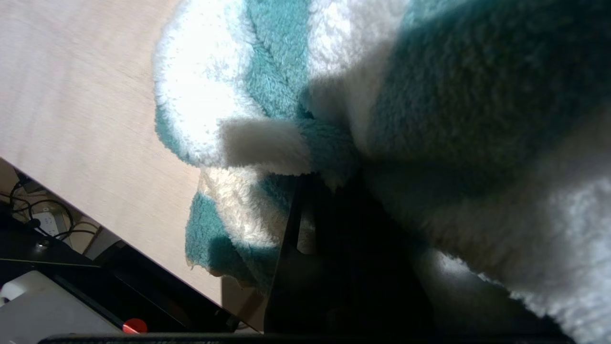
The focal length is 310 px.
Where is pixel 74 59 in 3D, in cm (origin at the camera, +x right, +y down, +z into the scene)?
(-9.4, -4.7, 12.5)

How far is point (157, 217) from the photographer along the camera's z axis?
0.14 meters

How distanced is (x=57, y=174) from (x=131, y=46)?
0.07 meters

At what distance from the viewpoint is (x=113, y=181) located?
13.7 cm

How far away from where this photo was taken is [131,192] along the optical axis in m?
0.14

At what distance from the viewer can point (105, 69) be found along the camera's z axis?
0.410 ft

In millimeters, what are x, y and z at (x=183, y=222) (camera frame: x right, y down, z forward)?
(-54, 22, 137)

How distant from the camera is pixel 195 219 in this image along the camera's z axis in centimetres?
13.4

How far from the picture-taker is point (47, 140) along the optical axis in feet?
0.44

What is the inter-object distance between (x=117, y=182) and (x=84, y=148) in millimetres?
20

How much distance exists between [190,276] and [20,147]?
9.4cm

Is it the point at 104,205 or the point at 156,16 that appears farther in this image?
the point at 104,205

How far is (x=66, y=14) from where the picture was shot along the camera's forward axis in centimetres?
12.2

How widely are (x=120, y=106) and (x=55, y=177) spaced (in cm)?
5.0

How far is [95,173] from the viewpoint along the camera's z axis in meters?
0.14

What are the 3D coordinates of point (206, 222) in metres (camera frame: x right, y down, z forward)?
(-0.042, 0.021, 0.132)

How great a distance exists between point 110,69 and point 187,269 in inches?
3.65

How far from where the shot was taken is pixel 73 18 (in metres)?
0.12

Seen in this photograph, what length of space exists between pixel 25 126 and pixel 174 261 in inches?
3.43
